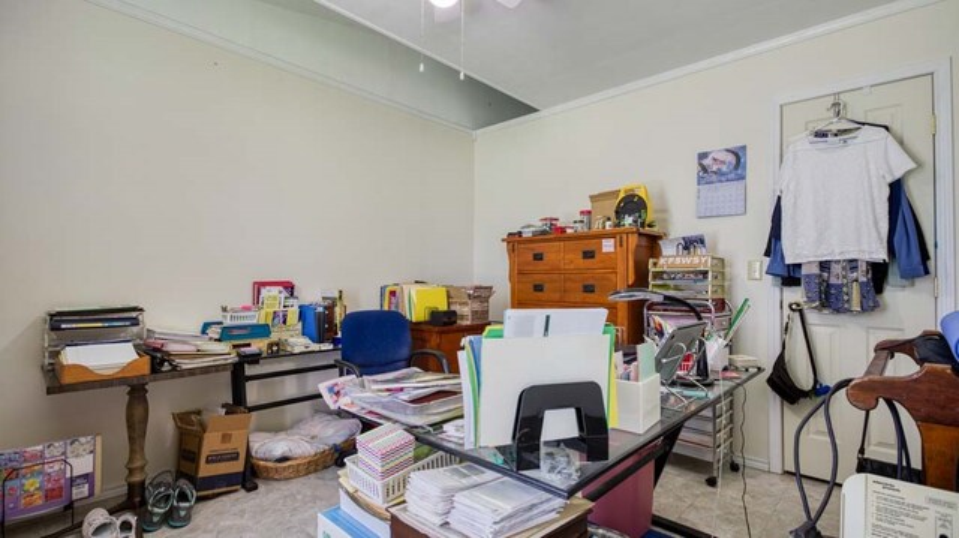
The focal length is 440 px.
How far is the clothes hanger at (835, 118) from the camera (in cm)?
260.4
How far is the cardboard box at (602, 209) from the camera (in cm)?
332.4
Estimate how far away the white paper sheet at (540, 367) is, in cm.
110.4
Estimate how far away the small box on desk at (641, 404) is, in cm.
129.9
